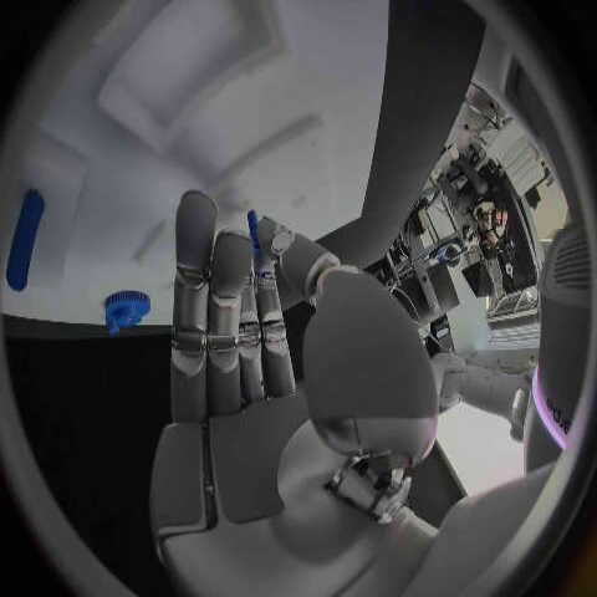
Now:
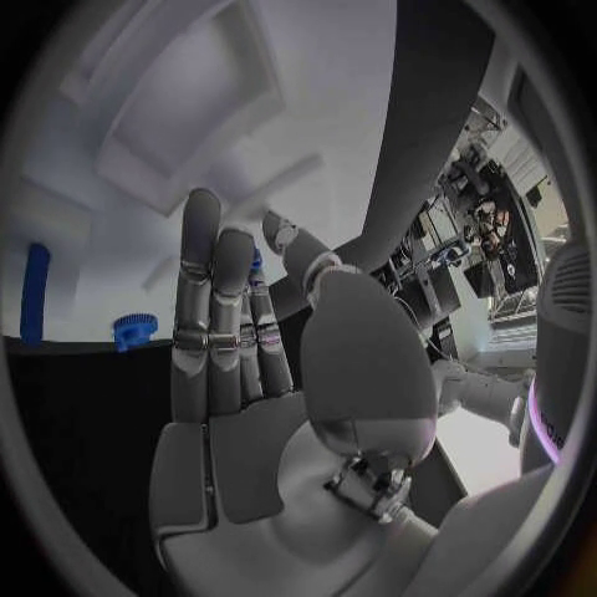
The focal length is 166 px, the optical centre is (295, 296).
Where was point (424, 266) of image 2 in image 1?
[422, 263]
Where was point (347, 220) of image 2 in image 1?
[346, 200]
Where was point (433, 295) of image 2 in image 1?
[432, 292]
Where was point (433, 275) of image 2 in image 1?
[431, 272]
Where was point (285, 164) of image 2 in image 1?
[284, 123]
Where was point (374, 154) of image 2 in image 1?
[374, 125]
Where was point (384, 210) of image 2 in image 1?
[384, 192]
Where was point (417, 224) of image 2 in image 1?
[416, 221]
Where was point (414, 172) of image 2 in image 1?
[414, 151]
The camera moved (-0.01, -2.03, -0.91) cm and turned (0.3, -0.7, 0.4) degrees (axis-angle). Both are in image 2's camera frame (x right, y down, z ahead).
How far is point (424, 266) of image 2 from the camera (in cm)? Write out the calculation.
In image 1: (422, 263)
Lens distortion: too large to triangulate
Depth ≈ 95.3 cm
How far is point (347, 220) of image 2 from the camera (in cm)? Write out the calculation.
In image 1: (346, 200)
Lens distortion: too large to triangulate
Depth ≈ 19.4 cm
